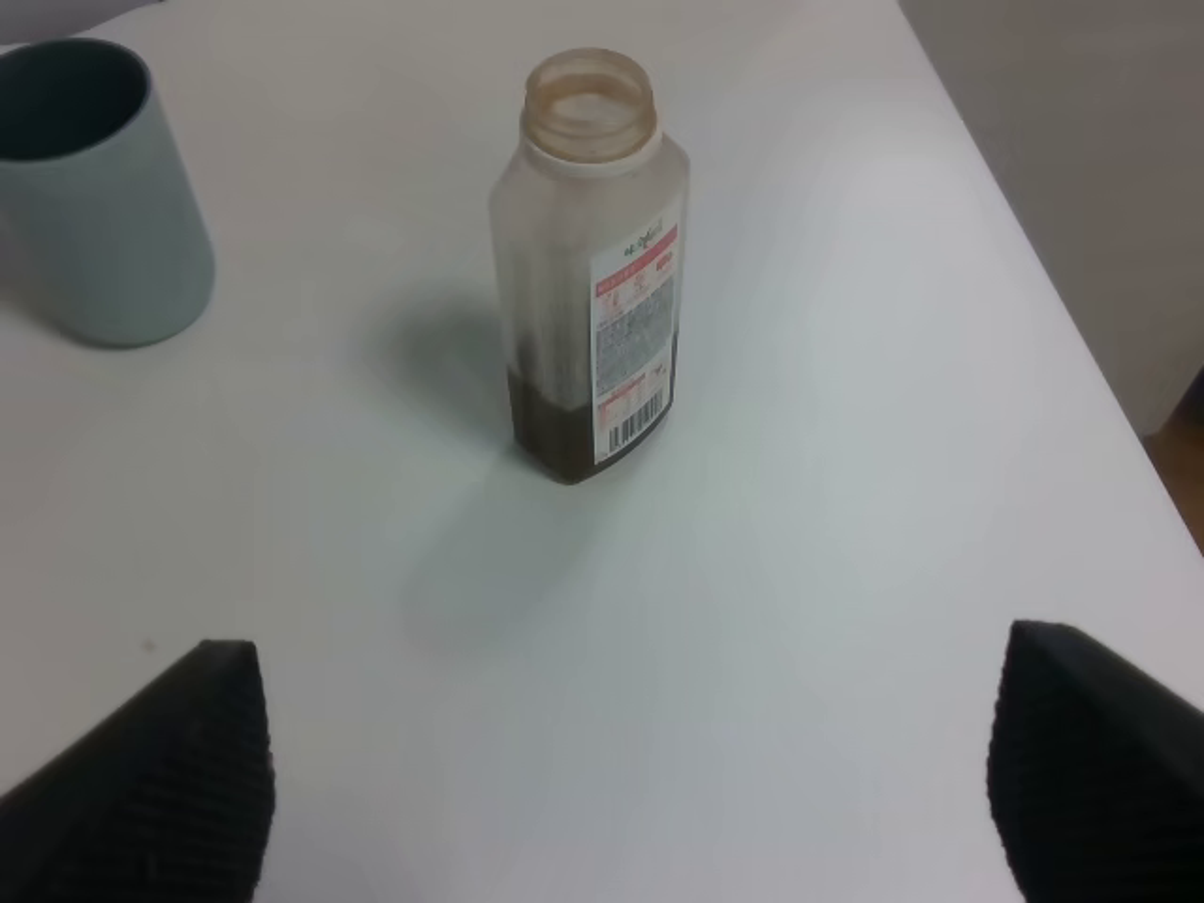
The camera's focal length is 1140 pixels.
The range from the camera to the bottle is 33.9 cm.
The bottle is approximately 6.1 cm in width.
